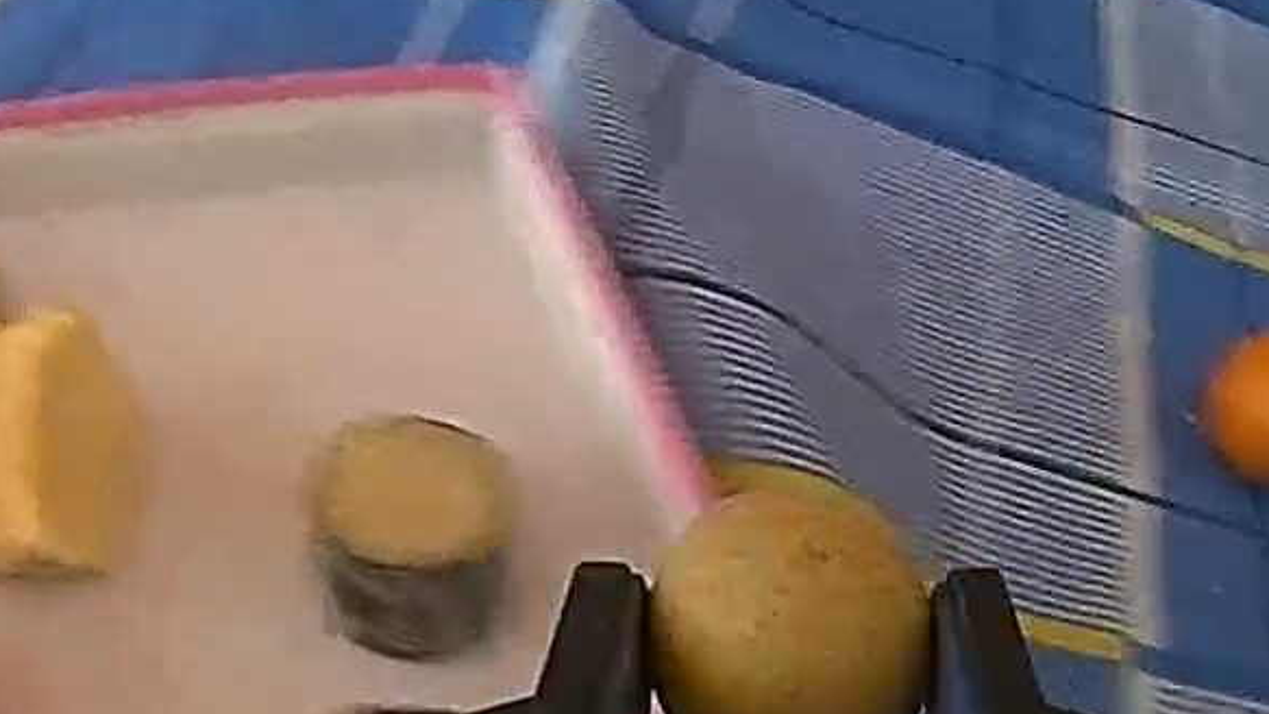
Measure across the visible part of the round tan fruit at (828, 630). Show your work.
True span: about 2.3 cm
Edges: (651, 630), (930, 630)
Span in the image = 930 - 651 = 279 px
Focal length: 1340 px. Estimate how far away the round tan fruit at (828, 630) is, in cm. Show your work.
Depth = focal length * true span / span in the image = 1340 * 2.3 / 279 = 11.0 cm
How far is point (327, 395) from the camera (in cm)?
26.0
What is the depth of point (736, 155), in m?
0.342
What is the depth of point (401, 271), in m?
0.289
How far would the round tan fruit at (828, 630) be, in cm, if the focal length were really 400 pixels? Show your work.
Depth = focal length * true span / span in the image = 400 * 2.3 / 279 = 3.3 cm
